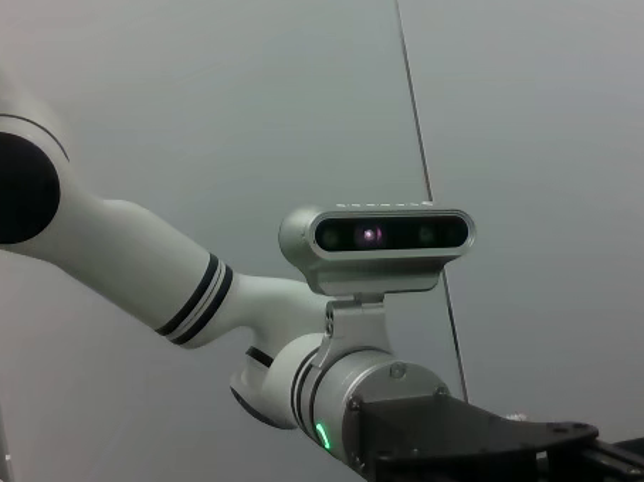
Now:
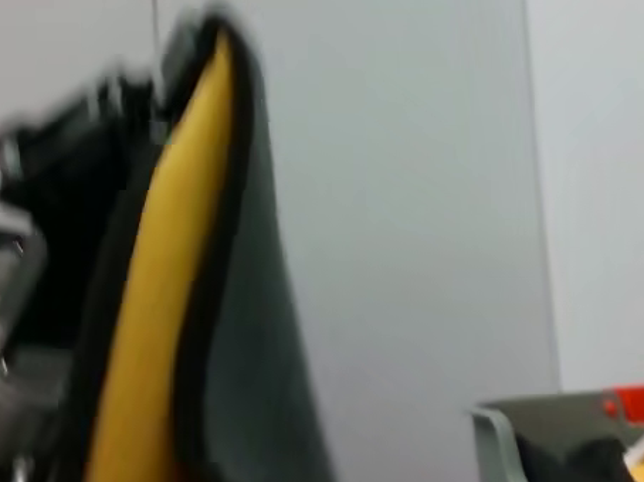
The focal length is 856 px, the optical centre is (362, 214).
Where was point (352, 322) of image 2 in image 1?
[614, 179]
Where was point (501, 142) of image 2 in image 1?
out of view
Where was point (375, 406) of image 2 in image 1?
out of view
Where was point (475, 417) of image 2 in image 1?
out of view
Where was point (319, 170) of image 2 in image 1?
[560, 28]
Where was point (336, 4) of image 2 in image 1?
out of view
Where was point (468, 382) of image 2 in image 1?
out of view
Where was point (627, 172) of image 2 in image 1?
out of view
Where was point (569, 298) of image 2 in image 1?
out of view
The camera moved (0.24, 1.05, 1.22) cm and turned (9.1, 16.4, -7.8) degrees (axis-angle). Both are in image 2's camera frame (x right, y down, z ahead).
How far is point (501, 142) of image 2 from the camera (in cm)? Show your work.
Same point in image 1: out of view, so can't triangulate
Estimated depth ≈ 90.8 cm
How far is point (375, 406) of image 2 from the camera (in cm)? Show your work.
Same point in image 1: out of view, so can't triangulate
Estimated depth ≈ 79.5 cm
